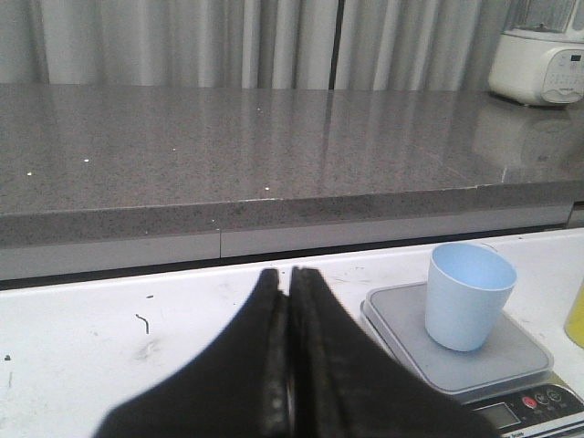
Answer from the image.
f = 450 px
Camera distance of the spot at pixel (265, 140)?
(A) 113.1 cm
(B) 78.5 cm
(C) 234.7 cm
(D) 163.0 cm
B
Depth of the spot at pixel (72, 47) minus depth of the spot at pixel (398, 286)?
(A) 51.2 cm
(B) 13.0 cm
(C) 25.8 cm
A
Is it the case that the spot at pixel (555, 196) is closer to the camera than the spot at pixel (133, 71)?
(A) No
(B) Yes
B
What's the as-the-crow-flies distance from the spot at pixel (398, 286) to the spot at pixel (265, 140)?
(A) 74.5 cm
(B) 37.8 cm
B
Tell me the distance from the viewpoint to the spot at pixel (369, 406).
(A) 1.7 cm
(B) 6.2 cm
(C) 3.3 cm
B
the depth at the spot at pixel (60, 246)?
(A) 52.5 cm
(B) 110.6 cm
A
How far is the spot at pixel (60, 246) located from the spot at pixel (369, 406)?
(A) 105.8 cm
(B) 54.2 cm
B
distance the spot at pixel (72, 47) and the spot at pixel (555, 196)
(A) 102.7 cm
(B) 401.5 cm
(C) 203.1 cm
A
